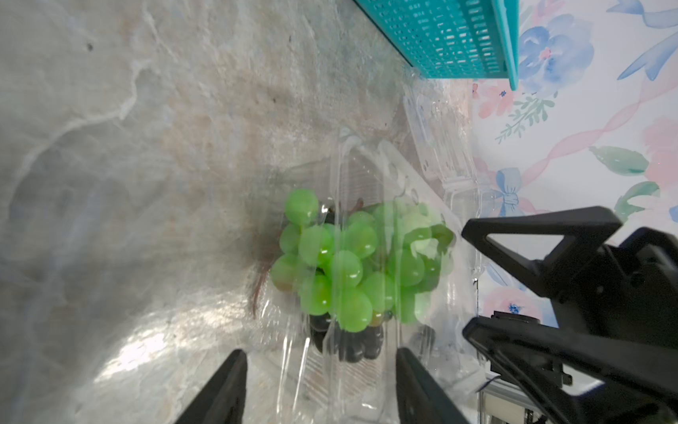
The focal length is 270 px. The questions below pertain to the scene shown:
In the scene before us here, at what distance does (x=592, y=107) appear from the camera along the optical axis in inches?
22.67

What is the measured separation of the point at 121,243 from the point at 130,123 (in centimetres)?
4.5

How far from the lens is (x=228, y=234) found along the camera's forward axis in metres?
0.14

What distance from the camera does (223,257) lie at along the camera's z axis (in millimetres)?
136

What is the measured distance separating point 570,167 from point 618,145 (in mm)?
77

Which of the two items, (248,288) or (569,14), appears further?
(569,14)

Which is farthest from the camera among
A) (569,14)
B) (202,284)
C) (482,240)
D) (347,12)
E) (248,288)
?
(569,14)

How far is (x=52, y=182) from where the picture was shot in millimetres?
84

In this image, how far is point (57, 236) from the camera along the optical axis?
8.6cm

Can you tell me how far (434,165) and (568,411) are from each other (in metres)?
0.33

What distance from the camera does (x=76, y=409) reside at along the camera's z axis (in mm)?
90

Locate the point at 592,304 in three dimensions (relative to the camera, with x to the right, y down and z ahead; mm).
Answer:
(147, 50, 166)

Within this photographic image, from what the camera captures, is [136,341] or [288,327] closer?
[136,341]

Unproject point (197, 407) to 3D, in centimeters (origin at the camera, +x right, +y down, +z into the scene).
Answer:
(-3.5, 4.5, 6.5)

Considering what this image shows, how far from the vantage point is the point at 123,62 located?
9.9 centimetres

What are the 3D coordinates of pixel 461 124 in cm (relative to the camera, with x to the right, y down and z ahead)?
(24.3, -16.4, 54.5)

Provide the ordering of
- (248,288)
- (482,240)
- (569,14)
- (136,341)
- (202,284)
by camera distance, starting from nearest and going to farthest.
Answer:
(136,341) → (202,284) → (248,288) → (482,240) → (569,14)

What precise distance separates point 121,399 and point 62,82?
0.372ft

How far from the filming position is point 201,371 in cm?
12.8

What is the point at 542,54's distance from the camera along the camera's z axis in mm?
614

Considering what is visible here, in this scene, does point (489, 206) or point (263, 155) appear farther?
point (489, 206)

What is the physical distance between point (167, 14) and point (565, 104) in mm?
754

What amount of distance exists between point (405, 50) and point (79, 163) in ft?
0.99
